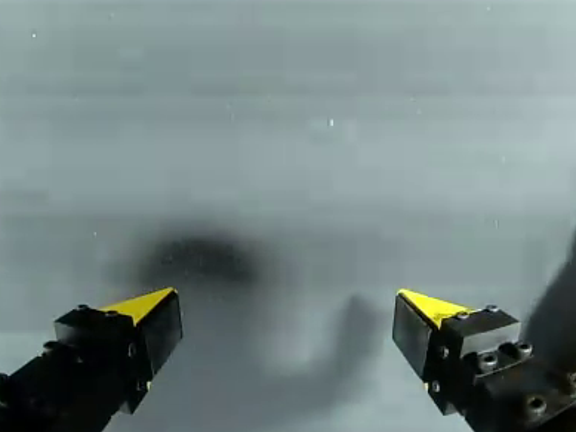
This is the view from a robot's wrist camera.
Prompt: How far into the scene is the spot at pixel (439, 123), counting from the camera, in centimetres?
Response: 14.7 cm

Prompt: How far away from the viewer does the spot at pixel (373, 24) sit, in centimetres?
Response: 14.2 cm

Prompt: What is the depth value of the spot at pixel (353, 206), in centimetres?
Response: 14.8 cm

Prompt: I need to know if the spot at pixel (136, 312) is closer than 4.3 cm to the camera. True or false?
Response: false

